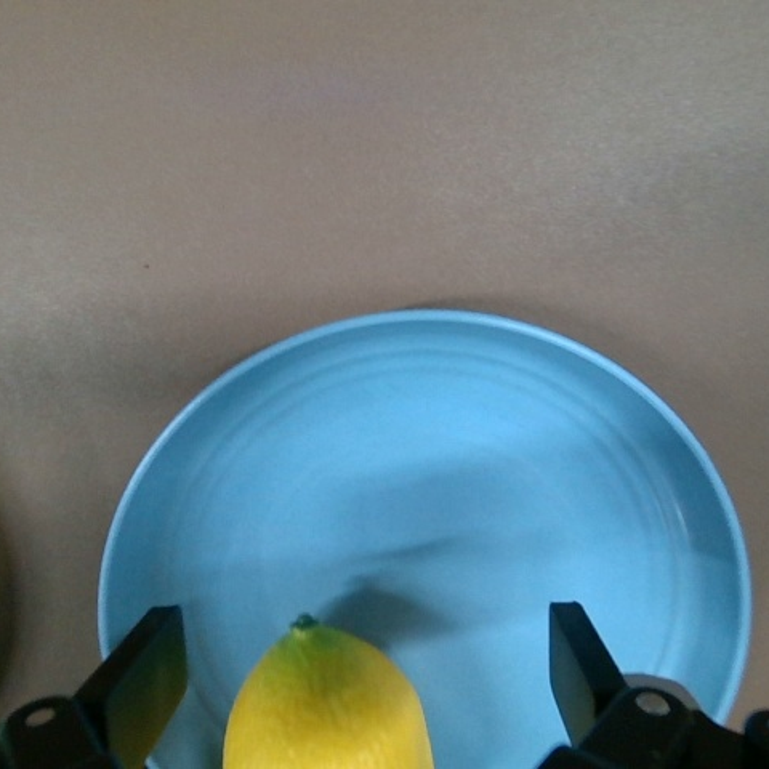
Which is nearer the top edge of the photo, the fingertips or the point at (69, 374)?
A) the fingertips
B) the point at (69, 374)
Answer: B
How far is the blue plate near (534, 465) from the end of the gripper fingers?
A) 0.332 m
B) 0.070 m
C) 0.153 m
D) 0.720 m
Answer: B
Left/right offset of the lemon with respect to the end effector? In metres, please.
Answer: left by 0.011 m
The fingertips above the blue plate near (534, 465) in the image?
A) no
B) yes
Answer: A
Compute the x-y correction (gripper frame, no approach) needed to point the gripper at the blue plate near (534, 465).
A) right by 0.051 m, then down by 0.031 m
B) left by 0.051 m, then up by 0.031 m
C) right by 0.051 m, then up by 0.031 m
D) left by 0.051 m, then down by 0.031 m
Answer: C
